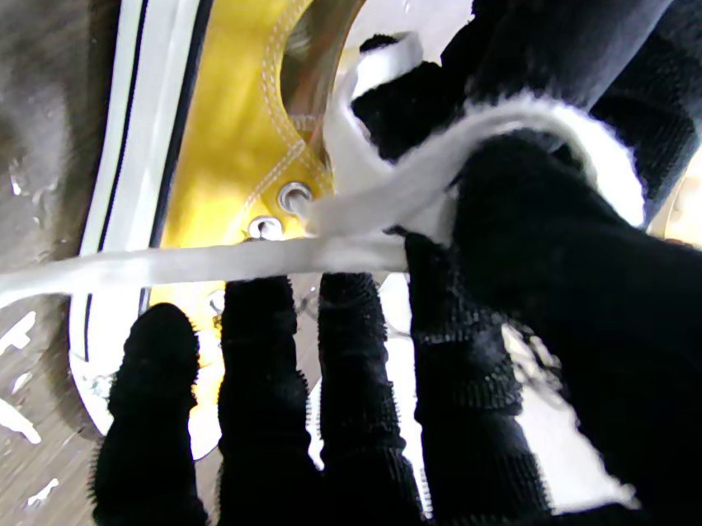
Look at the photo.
Input: Can you tell how far the surface at (547,180) is from the camera in centimetres?
Output: about 6.5 centimeters
Input: How much farther off is the surface at (18,243) than the surface at (141,271) in centimetres?
Output: about 3.7 centimeters
Input: How distant is the surface at (141,271) from the surface at (58,159) in centimetres?
Output: about 6.8 centimeters
Input: Depth reading at the surface at (302,133) in centimetres?
Output: about 14.2 centimeters
Input: What distance separates the surface at (58,159) from the camera in centimetres?
Output: about 13.9 centimeters
Input: Estimate the distance from the camera to the surface at (266,151). Give it in centimetres.
Output: about 14.2 centimeters
Input: From where this photo was taken, how far away is the surface at (125,134) in centimetres?
Output: about 14.3 centimeters
